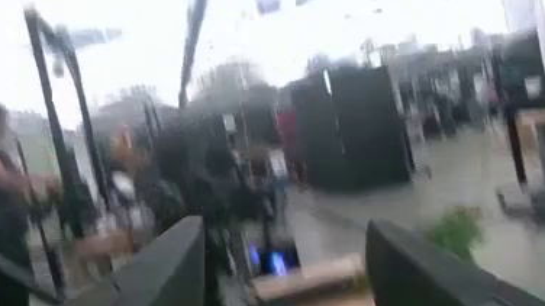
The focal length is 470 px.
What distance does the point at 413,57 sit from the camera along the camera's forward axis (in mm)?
5161

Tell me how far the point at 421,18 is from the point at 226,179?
471.3cm

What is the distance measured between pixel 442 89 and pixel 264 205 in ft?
15.932

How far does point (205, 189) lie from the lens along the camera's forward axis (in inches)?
24.48

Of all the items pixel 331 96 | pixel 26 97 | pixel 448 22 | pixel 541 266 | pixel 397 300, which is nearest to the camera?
pixel 397 300

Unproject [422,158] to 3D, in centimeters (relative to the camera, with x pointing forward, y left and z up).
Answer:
(537.9, -168.4, -6.9)

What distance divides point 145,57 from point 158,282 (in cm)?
428.3

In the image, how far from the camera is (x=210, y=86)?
191.51 inches

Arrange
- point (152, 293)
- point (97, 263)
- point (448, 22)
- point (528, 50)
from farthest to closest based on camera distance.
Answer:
point (448, 22)
point (528, 50)
point (97, 263)
point (152, 293)

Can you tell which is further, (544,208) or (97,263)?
(544,208)

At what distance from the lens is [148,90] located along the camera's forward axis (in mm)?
4139

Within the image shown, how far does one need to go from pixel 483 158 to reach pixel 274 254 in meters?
3.166

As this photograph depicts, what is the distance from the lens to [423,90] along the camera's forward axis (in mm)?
5167

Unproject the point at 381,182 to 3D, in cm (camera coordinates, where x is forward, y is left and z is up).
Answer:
(550.0, -125.9, -33.9)

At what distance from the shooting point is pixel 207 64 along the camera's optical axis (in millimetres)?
4843

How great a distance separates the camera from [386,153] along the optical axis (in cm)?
546.7

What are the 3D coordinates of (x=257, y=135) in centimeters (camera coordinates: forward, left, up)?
(521.9, 17.6, 18.9)

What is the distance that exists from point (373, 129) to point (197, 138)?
488.6 cm

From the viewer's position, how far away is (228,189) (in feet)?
2.111

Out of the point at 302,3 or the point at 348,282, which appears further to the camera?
the point at 302,3

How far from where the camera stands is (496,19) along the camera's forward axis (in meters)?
4.328

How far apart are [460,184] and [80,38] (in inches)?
161.37

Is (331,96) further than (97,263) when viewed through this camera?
Yes
